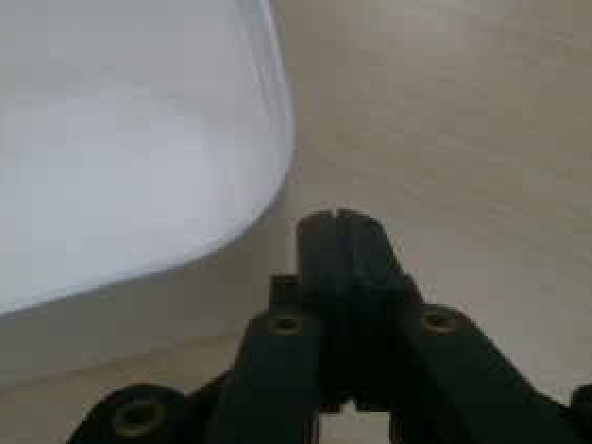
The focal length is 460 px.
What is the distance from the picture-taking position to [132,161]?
28.1cm

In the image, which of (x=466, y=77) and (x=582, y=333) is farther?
(x=466, y=77)

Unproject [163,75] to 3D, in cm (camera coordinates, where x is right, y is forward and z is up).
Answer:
(-8.5, 29.4, 9.5)

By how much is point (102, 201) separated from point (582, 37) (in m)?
0.34

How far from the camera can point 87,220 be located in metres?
0.27

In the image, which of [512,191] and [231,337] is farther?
[512,191]

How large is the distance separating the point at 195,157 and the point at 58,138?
0.295 feet

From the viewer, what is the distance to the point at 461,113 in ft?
0.96

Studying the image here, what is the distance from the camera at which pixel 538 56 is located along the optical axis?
1.014 ft

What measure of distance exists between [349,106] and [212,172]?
0.10 metres

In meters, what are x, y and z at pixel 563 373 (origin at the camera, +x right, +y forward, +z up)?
(0.138, 0.238, -0.078)

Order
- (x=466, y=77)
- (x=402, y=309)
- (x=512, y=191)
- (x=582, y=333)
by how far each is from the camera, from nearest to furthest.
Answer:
(x=402, y=309), (x=582, y=333), (x=512, y=191), (x=466, y=77)

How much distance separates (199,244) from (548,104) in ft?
0.78

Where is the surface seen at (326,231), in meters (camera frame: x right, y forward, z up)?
(0.007, 0.103, -0.002)

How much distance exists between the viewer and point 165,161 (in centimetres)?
28.1

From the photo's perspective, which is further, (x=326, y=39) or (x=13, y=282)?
(x=326, y=39)

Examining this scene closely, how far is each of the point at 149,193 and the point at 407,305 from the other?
22.3 cm

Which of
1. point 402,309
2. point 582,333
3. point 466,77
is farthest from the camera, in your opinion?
point 466,77

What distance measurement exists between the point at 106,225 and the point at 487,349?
0.24 meters

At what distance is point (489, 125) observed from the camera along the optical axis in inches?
11.43

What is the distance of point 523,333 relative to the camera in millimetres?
245

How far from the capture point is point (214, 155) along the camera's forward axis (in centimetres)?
28.2

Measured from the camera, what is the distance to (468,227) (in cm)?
26.7
